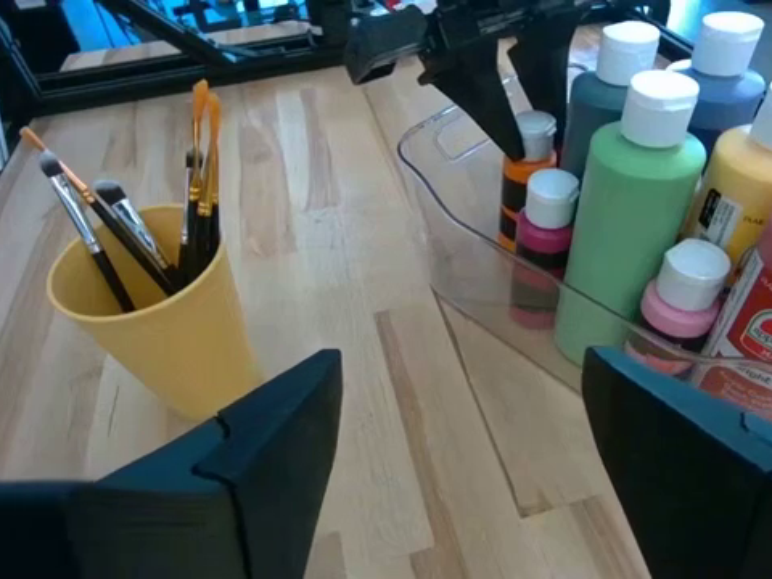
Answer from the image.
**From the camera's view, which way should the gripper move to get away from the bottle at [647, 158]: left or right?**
left

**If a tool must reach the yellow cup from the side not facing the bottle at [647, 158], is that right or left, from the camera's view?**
left

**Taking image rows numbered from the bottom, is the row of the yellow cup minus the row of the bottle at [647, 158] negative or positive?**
negative

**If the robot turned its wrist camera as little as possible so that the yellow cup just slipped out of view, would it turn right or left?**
right

